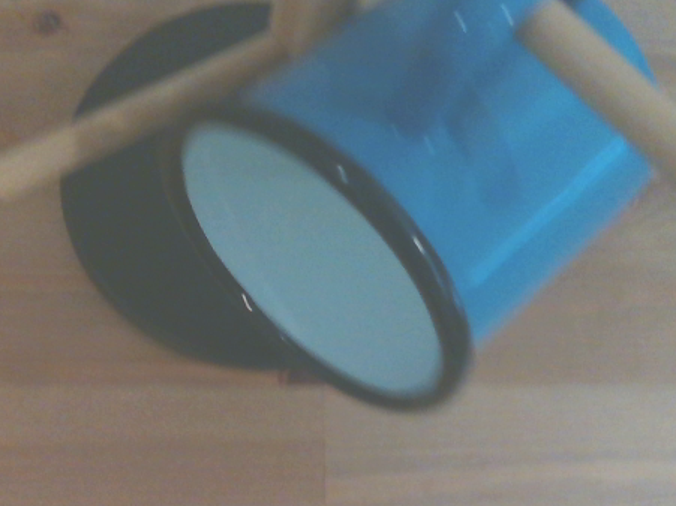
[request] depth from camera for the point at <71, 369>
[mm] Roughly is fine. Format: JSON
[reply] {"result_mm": 336}
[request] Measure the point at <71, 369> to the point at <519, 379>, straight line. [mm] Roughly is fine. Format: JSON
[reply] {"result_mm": 172}
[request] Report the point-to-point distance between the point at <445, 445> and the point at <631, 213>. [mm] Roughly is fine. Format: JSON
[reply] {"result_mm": 127}
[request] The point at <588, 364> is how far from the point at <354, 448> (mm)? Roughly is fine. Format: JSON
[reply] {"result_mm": 100}
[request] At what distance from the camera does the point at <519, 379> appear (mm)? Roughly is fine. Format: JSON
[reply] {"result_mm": 357}
